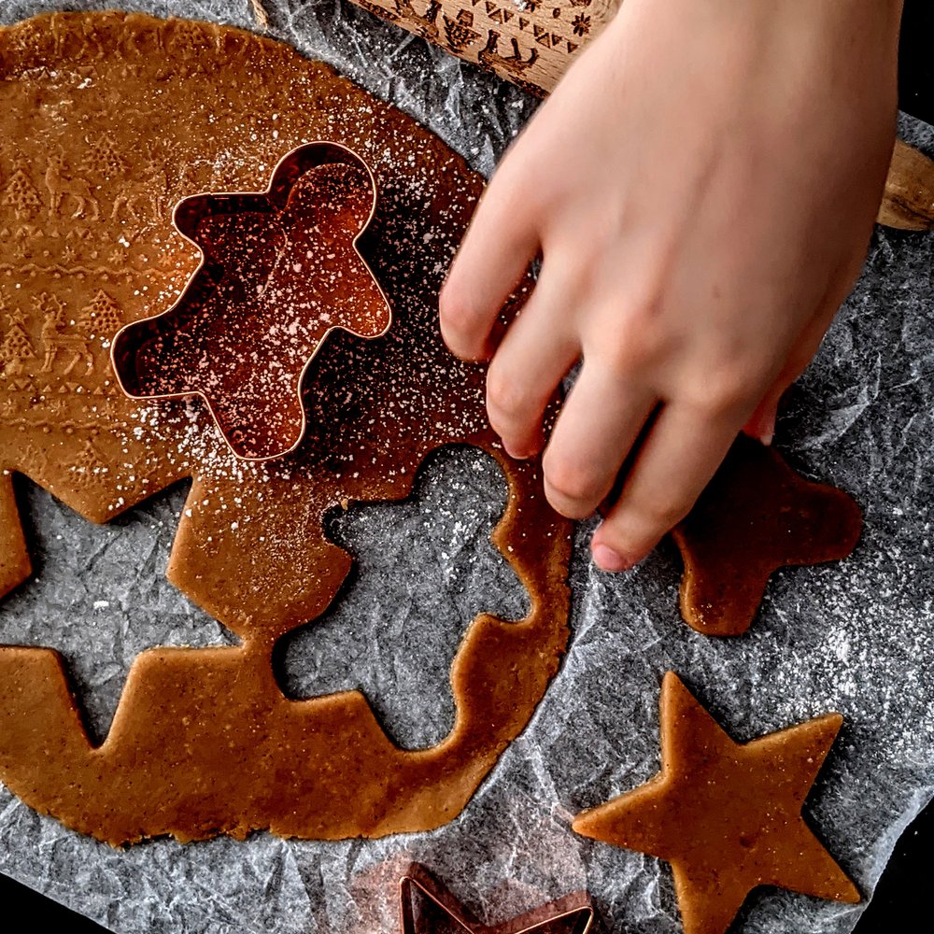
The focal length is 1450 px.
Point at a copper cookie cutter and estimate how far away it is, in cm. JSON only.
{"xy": [261, 300], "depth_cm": 37.1}
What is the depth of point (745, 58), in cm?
27.9
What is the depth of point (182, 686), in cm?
37.2
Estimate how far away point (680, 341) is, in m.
0.29
